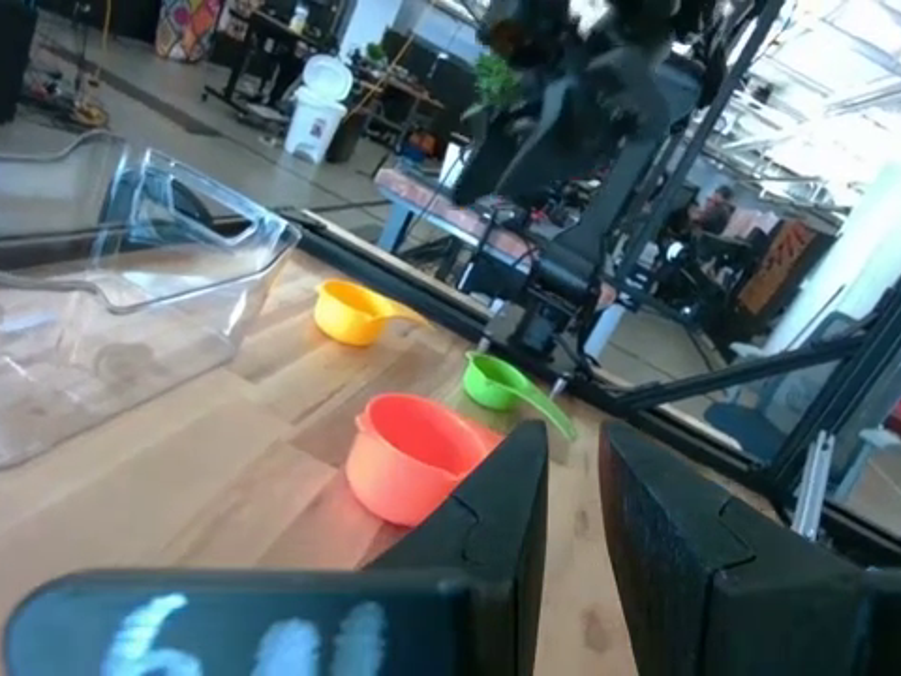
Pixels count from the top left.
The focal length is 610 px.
Operator: Fingertips: closer than 60cm to the orange cup at (410, 462)?
Robot: yes
